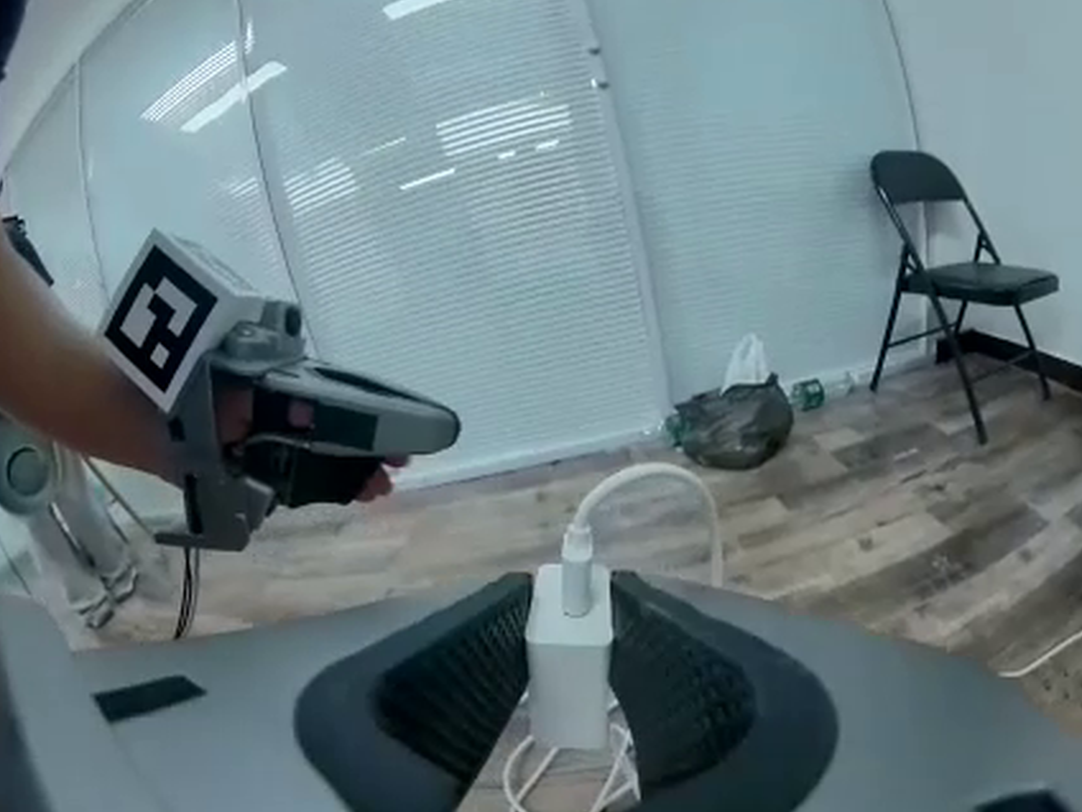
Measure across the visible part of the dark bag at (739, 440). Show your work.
Physical size ≈ 22.3 cm
Opposite edges: (727, 392), (747, 469)
Size in the image = √((747 − 727)² + (469 − 392)²) = 80 px
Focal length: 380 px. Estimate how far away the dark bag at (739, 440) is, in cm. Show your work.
Depth = focal length × physical size / size in the image = 380 × 22.3 / 80 = 105.9 cm
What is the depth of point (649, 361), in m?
1.242
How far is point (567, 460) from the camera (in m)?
1.305
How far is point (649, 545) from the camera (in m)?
0.855
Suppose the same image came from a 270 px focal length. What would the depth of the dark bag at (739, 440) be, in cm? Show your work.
Depth = focal length × physical size / size in the image = 270 × 22.3 / 80 = 75.3 cm
